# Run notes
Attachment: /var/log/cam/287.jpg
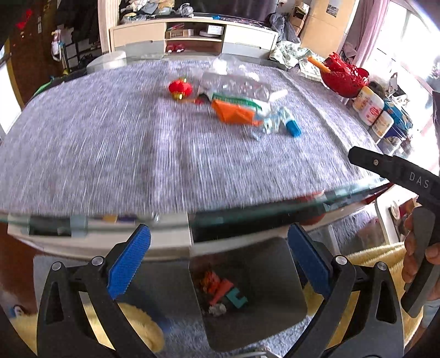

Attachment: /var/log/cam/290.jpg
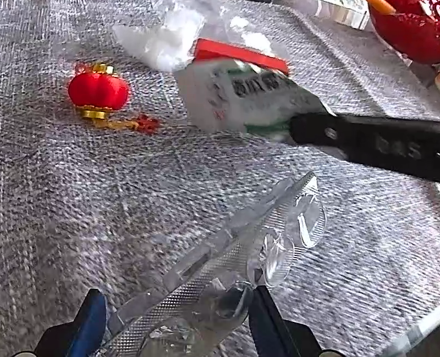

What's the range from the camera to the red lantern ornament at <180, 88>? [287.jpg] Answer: 22.0 centimeters
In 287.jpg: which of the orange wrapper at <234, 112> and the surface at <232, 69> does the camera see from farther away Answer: The surface at <232, 69>
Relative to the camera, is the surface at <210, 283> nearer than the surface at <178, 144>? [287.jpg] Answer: No
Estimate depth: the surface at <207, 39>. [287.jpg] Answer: 111.4 centimeters
